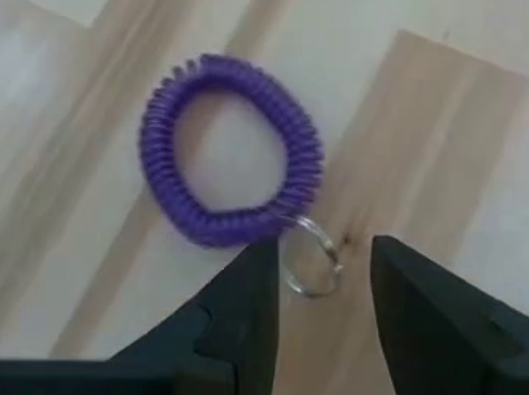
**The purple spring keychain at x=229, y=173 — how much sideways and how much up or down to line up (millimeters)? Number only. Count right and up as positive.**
[-24, 4]

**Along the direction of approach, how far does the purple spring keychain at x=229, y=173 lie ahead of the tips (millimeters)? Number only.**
35

